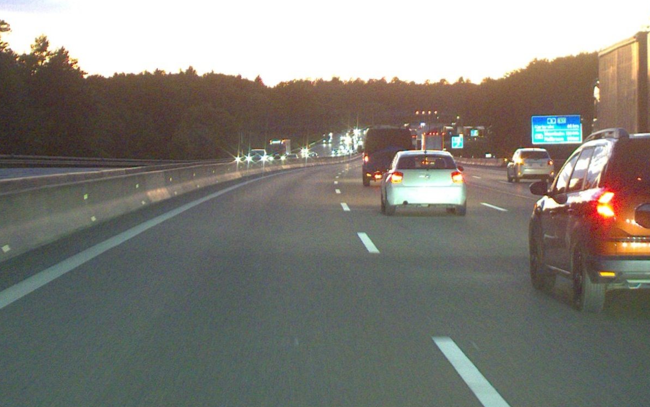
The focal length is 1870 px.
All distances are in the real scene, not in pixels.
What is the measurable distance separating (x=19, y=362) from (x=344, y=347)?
101 inches

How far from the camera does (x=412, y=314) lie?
671 inches

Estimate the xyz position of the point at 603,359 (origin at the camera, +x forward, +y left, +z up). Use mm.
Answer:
(13643, -2016, -1119)

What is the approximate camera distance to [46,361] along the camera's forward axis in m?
13.2

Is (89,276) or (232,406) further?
(89,276)

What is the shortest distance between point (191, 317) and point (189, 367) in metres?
3.76

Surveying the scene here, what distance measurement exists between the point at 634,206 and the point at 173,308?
4.59 m

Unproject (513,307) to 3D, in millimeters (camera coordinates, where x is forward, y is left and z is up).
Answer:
(17977, -1804, -983)

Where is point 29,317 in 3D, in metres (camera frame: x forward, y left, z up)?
(16.48, 2.60, -1.00)

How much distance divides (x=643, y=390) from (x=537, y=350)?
2.36 metres

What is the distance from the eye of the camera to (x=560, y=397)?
11559 millimetres

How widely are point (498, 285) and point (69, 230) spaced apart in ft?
34.4

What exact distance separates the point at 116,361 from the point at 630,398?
12.4ft

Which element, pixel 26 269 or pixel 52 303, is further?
pixel 26 269

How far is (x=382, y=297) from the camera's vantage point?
747 inches

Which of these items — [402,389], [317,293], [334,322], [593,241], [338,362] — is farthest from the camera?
[317,293]

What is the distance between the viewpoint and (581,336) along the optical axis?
15.2 metres

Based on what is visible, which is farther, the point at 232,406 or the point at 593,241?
the point at 593,241

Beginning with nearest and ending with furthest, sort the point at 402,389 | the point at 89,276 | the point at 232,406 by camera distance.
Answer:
the point at 232,406
the point at 402,389
the point at 89,276

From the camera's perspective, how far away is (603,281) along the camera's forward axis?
54.4ft

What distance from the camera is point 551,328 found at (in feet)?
52.4

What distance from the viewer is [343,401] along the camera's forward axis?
37.1 ft

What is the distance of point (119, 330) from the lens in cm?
1533
